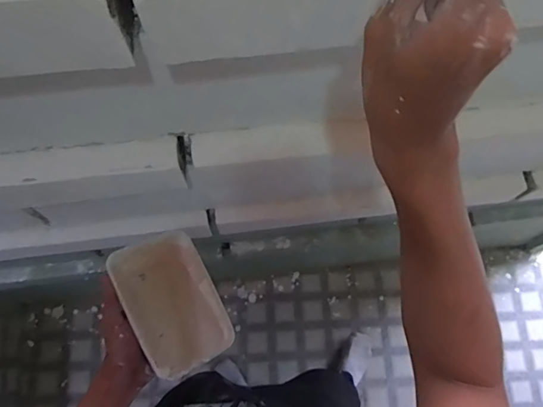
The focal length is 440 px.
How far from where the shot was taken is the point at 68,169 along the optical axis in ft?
1.791

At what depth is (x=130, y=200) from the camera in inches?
28.25

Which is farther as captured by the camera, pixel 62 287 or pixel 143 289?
pixel 62 287

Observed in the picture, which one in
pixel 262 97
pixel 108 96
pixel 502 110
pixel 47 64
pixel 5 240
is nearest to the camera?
pixel 47 64

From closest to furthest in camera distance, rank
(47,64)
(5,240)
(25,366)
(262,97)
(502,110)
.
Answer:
(47,64) → (262,97) → (502,110) → (5,240) → (25,366)

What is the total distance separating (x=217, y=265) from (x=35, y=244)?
29.66 inches

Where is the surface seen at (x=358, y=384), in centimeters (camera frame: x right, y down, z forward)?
(29.3, 61.0, 148.8)

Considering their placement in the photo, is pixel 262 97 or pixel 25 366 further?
pixel 25 366

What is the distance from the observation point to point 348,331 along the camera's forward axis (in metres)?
1.546

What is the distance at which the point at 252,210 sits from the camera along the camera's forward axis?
830 mm

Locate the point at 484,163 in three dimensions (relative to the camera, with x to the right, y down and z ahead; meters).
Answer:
(0.392, -0.073, 0.815)

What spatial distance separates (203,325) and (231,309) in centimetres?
97.4

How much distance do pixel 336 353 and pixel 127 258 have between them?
3.690 ft

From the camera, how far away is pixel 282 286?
5.180 feet

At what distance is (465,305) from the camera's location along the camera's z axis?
0.335 meters

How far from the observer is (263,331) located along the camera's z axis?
60.41 inches

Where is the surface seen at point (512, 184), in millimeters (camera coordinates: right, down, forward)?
(470, -37, 861)

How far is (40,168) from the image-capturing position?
21.39 inches

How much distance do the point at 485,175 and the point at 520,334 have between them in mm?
1025

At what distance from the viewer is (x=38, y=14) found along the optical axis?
0.963ft

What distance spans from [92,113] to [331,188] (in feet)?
1.419

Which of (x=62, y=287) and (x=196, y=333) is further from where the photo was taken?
(x=62, y=287)

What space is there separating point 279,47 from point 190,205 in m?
0.473
